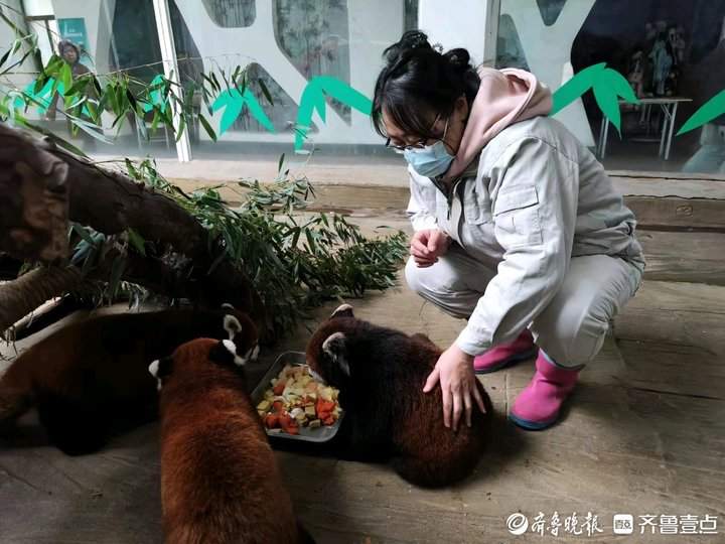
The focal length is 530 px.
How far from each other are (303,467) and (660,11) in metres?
3.80

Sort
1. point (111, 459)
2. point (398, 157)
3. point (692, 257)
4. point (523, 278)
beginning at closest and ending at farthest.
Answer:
1. point (523, 278)
2. point (111, 459)
3. point (692, 257)
4. point (398, 157)

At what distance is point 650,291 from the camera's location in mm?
3217

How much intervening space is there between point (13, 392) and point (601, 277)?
7.06 feet

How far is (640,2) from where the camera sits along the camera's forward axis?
12.1 feet

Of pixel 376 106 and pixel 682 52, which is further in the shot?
pixel 682 52

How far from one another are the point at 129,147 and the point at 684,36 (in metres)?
4.74

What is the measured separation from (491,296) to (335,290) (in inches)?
63.6

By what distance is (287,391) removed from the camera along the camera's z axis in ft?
7.07

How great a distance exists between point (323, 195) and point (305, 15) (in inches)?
60.1

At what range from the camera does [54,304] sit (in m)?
2.90

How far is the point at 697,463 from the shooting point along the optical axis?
186cm

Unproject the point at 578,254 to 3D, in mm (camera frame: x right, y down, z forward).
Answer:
(811, -66, 2006)

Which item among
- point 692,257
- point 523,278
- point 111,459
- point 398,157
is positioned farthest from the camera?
point 398,157

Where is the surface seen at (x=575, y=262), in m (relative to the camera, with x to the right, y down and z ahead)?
(0.79, -0.04, 1.97)

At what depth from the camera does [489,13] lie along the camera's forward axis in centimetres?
374

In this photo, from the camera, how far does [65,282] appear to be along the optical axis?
6.73 feet

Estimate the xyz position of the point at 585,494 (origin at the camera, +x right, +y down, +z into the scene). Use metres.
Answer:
(0.73, 0.73, 1.75)

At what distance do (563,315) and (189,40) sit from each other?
4165 millimetres

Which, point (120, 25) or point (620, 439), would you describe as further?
point (120, 25)

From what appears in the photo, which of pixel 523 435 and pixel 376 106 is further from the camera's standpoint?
pixel 523 435

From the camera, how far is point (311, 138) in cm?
464

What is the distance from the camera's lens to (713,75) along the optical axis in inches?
145
